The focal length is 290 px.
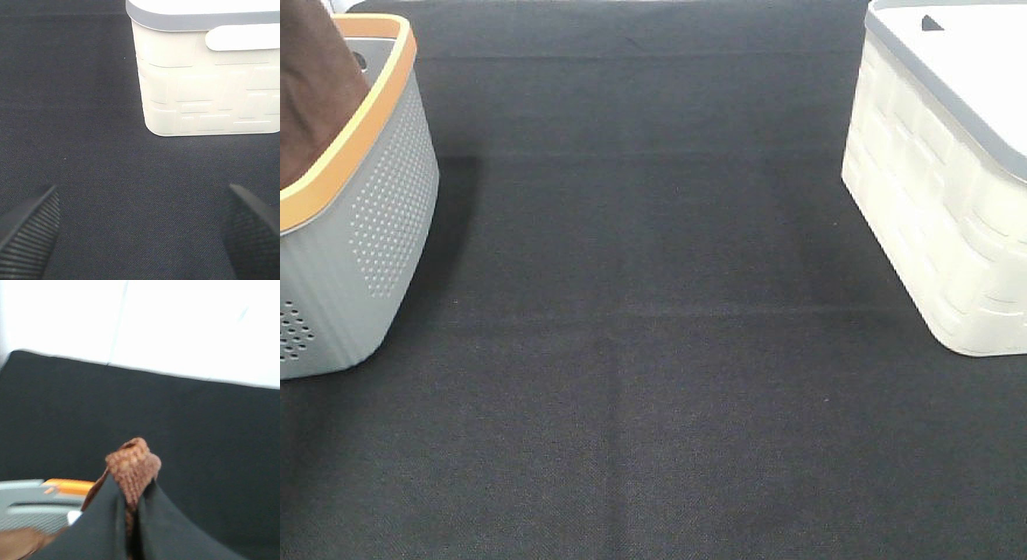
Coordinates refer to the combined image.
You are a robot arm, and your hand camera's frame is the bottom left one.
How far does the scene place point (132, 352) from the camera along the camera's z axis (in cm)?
103.4

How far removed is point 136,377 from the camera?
3.378 ft

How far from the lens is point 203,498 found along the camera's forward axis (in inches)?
28.33

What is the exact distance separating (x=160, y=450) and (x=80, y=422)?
235 millimetres

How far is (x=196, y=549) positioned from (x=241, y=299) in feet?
3.422

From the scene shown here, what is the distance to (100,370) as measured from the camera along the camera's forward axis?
3.295 feet

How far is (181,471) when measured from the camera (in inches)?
29.99

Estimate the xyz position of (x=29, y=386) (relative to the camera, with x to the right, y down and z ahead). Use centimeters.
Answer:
(-33.4, -10.1, 85.6)

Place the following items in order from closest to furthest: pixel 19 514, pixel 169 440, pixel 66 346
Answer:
pixel 19 514 < pixel 169 440 < pixel 66 346

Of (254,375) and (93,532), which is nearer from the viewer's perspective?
(93,532)

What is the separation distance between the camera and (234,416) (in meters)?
0.997

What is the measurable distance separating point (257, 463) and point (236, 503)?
175mm

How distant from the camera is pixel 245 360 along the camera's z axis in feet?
3.722

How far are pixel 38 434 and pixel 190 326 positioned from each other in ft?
2.060

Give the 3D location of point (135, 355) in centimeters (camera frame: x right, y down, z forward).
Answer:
(-1.6, -23.7, 104.7)

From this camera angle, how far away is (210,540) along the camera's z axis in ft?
0.227

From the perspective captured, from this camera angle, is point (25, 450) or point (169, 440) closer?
point (25, 450)
